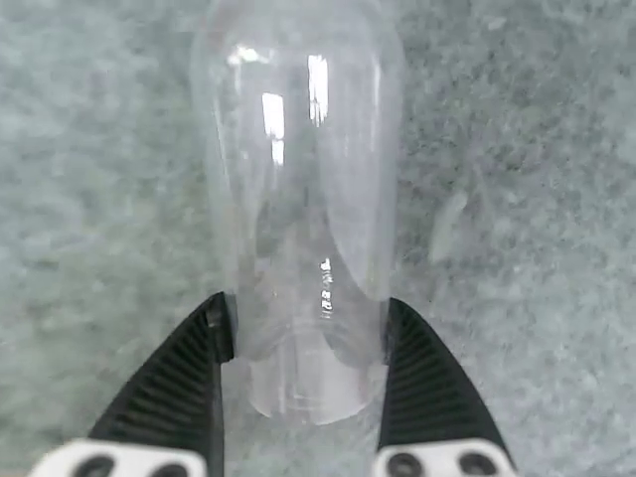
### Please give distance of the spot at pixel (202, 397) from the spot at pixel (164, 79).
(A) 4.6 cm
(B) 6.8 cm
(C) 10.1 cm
C

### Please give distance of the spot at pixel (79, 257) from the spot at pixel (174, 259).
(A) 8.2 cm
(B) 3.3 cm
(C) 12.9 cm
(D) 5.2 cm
B

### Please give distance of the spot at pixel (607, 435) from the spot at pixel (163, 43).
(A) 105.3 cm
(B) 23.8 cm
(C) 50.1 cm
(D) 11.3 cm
B

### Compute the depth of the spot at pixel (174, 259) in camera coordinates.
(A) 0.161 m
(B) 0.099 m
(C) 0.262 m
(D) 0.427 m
A

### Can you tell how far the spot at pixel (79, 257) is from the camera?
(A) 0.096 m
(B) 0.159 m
B

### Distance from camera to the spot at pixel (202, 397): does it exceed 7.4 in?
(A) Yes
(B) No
B

